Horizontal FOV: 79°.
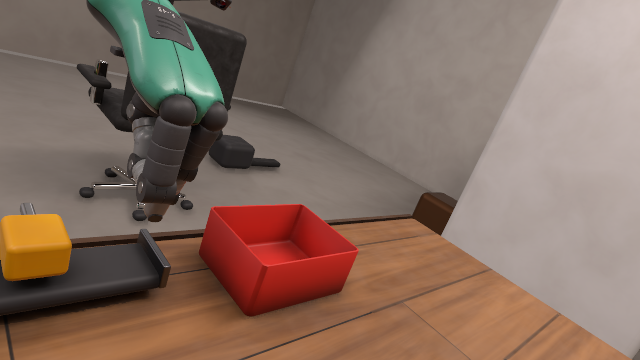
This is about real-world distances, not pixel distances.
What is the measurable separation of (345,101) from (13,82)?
4.071 metres

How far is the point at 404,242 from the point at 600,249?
1.779m

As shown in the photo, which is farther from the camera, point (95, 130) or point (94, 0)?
point (95, 130)

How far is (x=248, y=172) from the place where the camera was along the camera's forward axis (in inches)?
131.76

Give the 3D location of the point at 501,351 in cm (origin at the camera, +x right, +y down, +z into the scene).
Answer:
(25.2, 23.8, 53.8)

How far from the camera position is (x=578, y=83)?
2087 millimetres

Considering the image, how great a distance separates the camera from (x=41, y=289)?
13.12 inches

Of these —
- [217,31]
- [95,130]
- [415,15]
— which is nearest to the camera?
[217,31]

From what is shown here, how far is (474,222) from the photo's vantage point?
246.4cm

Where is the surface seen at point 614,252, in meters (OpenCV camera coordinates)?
(1.488, 0.366, 1.961)

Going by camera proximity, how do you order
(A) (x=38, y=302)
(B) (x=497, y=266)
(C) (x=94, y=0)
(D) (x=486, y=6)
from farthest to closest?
(D) (x=486, y=6)
(B) (x=497, y=266)
(A) (x=38, y=302)
(C) (x=94, y=0)

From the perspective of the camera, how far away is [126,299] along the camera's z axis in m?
0.393

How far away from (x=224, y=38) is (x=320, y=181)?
206.4cm

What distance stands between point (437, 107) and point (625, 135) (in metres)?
3.084

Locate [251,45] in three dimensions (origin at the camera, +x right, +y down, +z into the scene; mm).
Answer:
(-1092, -2144, 6188)

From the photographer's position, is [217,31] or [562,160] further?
[562,160]

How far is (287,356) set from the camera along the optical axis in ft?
1.298

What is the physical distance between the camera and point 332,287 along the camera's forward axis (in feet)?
1.681

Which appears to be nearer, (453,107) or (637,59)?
(637,59)

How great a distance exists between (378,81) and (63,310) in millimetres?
5575

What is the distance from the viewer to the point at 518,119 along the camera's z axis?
229.5 centimetres

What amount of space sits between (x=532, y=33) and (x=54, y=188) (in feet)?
14.986

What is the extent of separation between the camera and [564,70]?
2134 mm
